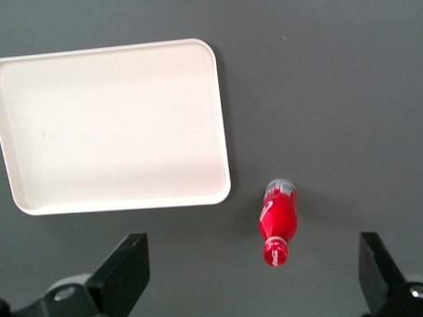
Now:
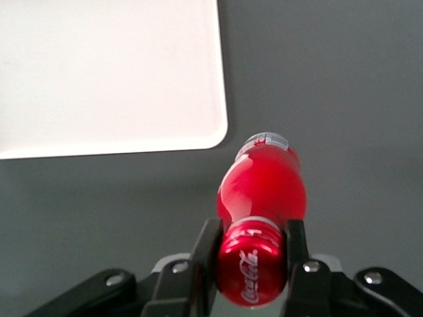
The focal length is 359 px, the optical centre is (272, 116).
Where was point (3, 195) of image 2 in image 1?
[42, 244]
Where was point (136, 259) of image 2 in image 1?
[156, 297]
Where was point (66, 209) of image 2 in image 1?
[95, 255]
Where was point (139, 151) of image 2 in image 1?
[156, 206]
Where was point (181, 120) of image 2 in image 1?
[191, 180]
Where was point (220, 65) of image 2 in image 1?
[223, 134]
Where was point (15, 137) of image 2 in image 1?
[51, 196]
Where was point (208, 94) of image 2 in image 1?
[213, 158]
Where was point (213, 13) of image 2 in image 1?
[216, 92]
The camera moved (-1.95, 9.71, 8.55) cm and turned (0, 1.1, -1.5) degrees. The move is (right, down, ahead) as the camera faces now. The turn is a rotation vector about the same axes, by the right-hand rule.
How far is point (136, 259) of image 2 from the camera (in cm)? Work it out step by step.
In image 1: (156, 297)
Lens distortion: small
Corrected for the turn = (156, 297) rotated by (0, -1.1, 1.5) degrees = (144, 295)
Parallax in y = 295 - 259 = 36 px
Pixels from centre = 295 - 116 = 179 px
Depth = (focal length · move down - pixels from centre · move ahead) / parallax = (359 · 9.71 - 179 · 8.55) / 36 = (3485.89 - 1530.45) / 36 = 1955.44 / 36 = 54.3 cm
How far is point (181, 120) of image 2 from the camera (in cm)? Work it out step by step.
In image 1: (191, 180)
Lens distortion: small
Corrected for the turn = (191, 180) rotated by (0, -1.1, 1.5) degrees = (182, 178)
Parallax in y = 178 - 120 = 58 px
Pixels from centre = 178 - 116 = 62 px
Depth = (focal length · move down - pixels from centre · move ahead) / parallax = (359 · 9.71 - 62 · 8.55) / 58 = (3485.89 - 530.1) / 58 = 2955.79 / 58 = 51.0 cm
